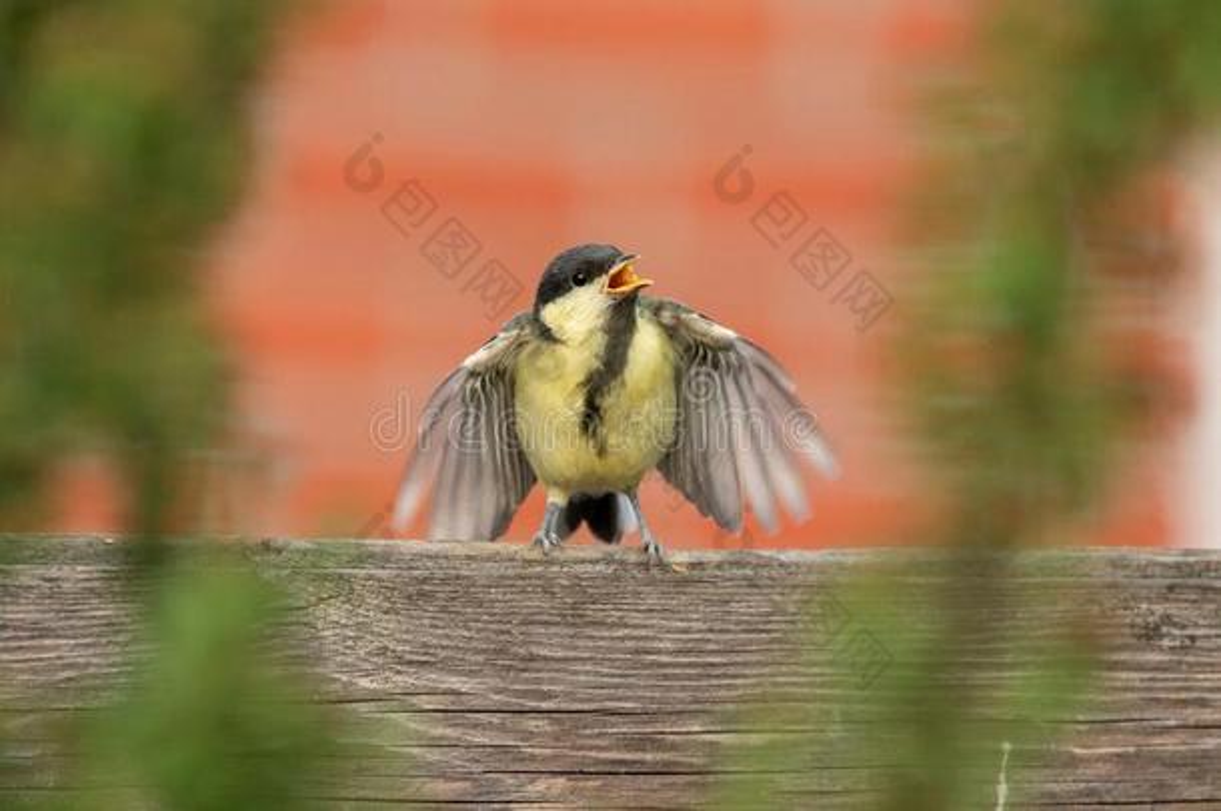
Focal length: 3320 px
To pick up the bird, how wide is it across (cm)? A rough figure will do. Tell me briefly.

The real width of the bird is roughly 10 centimeters.

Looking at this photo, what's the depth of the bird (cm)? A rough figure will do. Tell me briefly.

Measured from the camera, the bird is 86 centimeters away.

